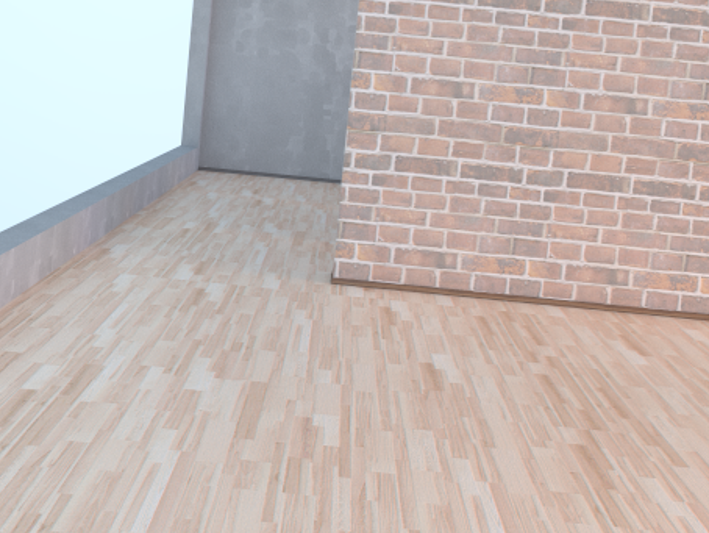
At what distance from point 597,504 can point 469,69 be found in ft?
6.97

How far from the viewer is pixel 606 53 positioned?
4192mm

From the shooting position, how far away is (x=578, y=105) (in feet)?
13.8

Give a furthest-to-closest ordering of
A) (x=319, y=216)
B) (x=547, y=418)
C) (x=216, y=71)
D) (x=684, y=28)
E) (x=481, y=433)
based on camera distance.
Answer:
1. (x=216, y=71)
2. (x=319, y=216)
3. (x=684, y=28)
4. (x=547, y=418)
5. (x=481, y=433)

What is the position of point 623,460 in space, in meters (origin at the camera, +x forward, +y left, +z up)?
(2.60, -0.49, -0.35)

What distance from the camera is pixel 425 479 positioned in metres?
2.35

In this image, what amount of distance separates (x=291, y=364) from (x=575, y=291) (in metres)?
1.46

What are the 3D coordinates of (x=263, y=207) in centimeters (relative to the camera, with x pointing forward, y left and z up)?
(627, 41, 27)

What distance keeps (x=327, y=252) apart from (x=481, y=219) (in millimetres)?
873

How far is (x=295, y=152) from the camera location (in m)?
7.88

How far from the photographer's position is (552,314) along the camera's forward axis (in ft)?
13.5

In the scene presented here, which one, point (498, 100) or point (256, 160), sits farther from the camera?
point (256, 160)

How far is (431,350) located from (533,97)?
113cm

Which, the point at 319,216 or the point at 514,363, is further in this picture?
the point at 319,216

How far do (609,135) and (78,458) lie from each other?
2426 millimetres

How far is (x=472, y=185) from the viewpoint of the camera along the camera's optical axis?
13.9 ft

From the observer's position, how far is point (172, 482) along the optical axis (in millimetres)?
2188

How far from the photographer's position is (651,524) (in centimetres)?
224

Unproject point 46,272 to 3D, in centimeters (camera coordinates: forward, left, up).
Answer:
(391, 88, -2)

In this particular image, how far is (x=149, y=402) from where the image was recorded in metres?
2.65

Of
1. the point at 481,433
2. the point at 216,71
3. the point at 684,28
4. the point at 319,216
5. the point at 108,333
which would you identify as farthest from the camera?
the point at 216,71

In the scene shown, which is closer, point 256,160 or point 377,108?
point 377,108

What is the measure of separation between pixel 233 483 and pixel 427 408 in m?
0.71
